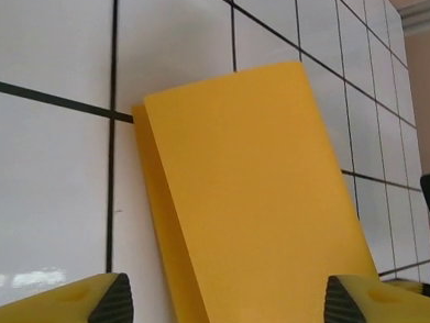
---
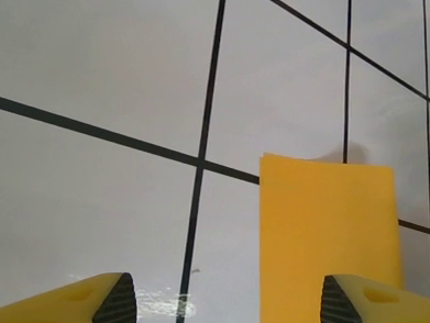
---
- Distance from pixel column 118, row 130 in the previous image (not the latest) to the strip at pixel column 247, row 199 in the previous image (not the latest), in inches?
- approximately 2.6 inches
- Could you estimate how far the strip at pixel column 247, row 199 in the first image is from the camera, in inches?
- approximately 7.8 inches
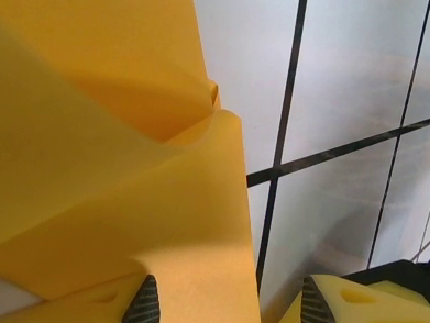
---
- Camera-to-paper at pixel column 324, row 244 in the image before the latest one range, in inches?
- approximately 9.0 inches
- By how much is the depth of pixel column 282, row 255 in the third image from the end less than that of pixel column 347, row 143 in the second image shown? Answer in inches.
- 2.0 inches
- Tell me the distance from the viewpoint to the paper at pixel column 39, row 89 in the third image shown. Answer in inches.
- approximately 2.5 inches
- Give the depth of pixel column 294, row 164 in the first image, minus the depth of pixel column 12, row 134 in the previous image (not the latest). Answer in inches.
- 2.8 inches
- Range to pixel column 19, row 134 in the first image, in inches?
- approximately 6.4 inches
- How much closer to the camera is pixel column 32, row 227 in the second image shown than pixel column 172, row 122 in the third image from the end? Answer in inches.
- 2.1 inches
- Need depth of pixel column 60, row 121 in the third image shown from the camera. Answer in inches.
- approximately 2.6 inches
